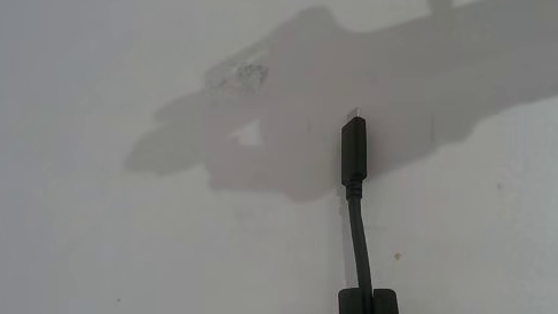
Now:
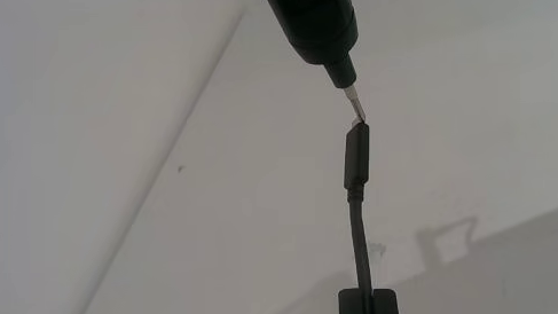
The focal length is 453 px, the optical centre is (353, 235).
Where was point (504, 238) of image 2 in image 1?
[443, 65]
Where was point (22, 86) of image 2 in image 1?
out of view
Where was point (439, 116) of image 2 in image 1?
out of view
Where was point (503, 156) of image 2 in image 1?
out of view
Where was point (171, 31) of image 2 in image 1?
out of view
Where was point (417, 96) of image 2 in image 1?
out of view
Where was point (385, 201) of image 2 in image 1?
[277, 5]
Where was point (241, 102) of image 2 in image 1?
out of view
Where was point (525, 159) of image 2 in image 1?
out of view
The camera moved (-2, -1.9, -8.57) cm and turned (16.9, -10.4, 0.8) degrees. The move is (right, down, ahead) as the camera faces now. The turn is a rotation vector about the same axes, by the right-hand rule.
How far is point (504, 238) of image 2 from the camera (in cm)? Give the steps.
Match in image 1: (443, 65)
Lens distortion: small
With the camera's turn undone = (443, 65) rotated by (-16.9, 10.4, -0.8) degrees = (523, 200)
Parallax in y = 200 - 238 = -38 px
Pixels from centre = 200 - 235 = -35 px
Depth = (focal length * move down - pixels from centre * move ahead) / parallax = (453 * (-1.9) - (-35) * (-8.57)) / (-38) = (-860.7 - 299.95) / (-38) = -1160.65 / (-38) = 30.5 cm
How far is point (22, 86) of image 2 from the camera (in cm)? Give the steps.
Match in image 1: out of view, so can't triangulate
Depth ~ 36.8 cm
